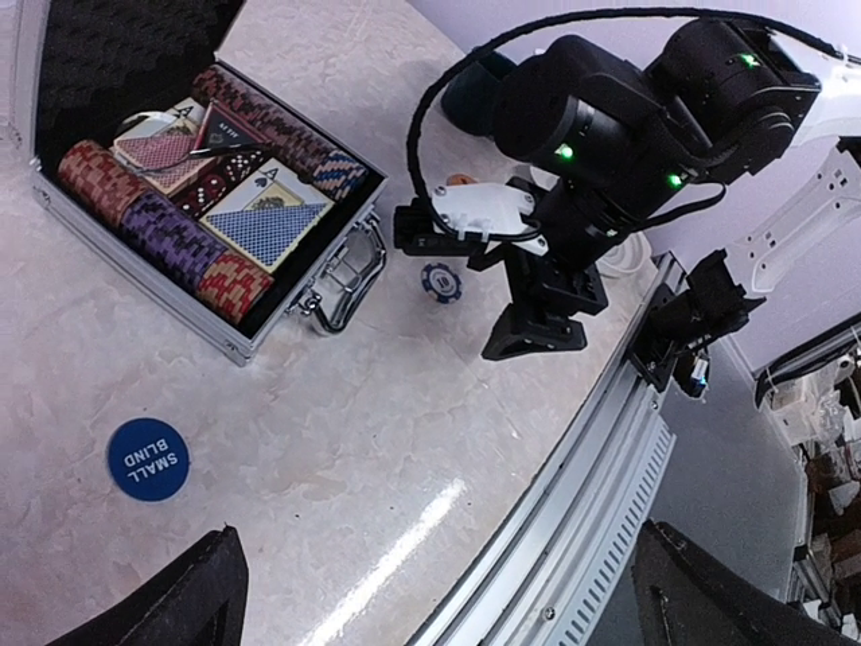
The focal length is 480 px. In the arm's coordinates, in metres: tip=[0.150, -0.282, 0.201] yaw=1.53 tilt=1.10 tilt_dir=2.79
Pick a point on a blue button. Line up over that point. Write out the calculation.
Blue button: at (148, 454)
Where the gripper would land: (264, 570)
Offset right in the image ≈ -0.076 m
Offset up in the image ≈ 0.055 m
Image right, in the arm's axes = (cos(yaw), sin(yaw)) = (cos(1.53), sin(1.53)) = (0.041, 0.999)
Image up, in the arm's axes = (-sin(yaw), cos(yaw)) = (-0.999, 0.041)
Move = offset right × image right + offset up × image up = -0.076 × (0.041, 0.999) + 0.055 × (-0.999, 0.041) = (-0.058, -0.074) m
New position = tip + move = (0.150, -0.282) + (-0.058, -0.074) = (0.092, -0.356) m
Distance to move = √((-0.058)² + (-0.074)²) = 0.094 m
Already lined up (within 0.02 m)? 0.094 ≥ 0.02, so no
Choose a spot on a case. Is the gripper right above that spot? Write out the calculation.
Case: at (94, 61)
Where the gripper would land: (264, 570)
Offset right in the image ≈ -0.193 m
Offset up in the image ≈ 0.260 m
Image right, in the arm's axes = (cos(yaw), sin(yaw)) = (cos(1.53), sin(1.53)) = (0.041, 0.999)
Image up, in the arm's axes = (-sin(yaw), cos(yaw)) = (-0.999, 0.041)
Move = offset right × image right + offset up × image up = -0.193 × (0.041, 0.999) + 0.260 × (-0.999, 0.041) = (-0.268, -0.182) m
New position = tip + move = (0.150, -0.282) + (-0.268, -0.182) = (-0.118, -0.464) m
Distance to move = √((-0.268)² + (-0.182)²) = 0.324 m
Lined up (within 0.02 m)? 0.324 ≥ 0.02, so no
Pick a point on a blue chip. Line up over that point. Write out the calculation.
Blue chip: at (444, 285)
Where the gripper would land: (264, 570)
Offset right in the image ≈ 0.124 m
Offset up in the image ≈ 0.238 m
Image right, in the arm's axes = (cos(yaw), sin(yaw)) = (cos(1.53), sin(1.53)) = (0.041, 0.999)
Image up, in the arm's axes = (-sin(yaw), cos(yaw)) = (-0.999, 0.041)
Move = offset right × image right + offset up × image up = 0.124 × (0.041, 0.999) + 0.238 × (-0.999, 0.041) = (-0.233, 0.134) m
New position = tip + move = (0.150, -0.282) + (-0.233, 0.134) = (-0.083, -0.148) m
Distance to move = √((-0.233)² + 0.134²) = 0.269 m
Already lined up (within 0.02 m)? 0.269 ≥ 0.02, so no
